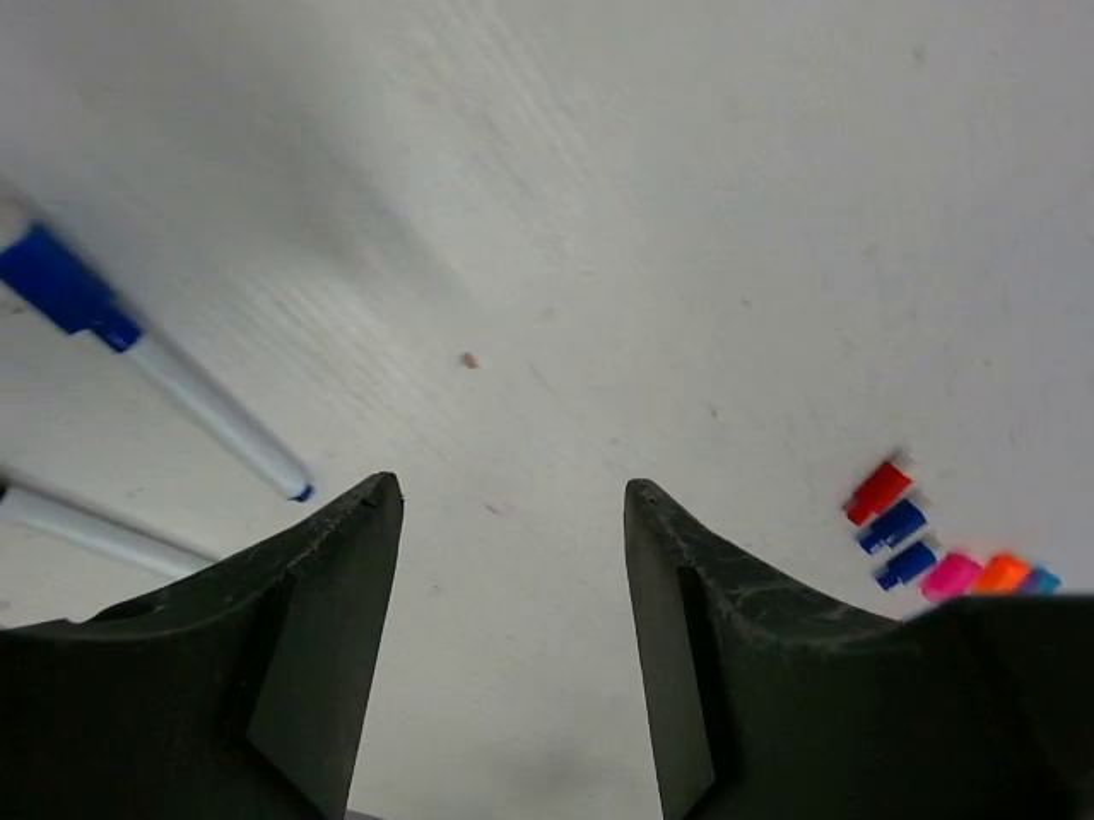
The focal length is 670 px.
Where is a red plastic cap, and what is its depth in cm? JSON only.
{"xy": [886, 482], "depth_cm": 32.3}
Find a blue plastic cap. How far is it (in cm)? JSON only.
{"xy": [43, 272], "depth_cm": 14.9}
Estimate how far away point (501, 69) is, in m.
0.168
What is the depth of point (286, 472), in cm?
21.4
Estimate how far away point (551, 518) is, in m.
0.269
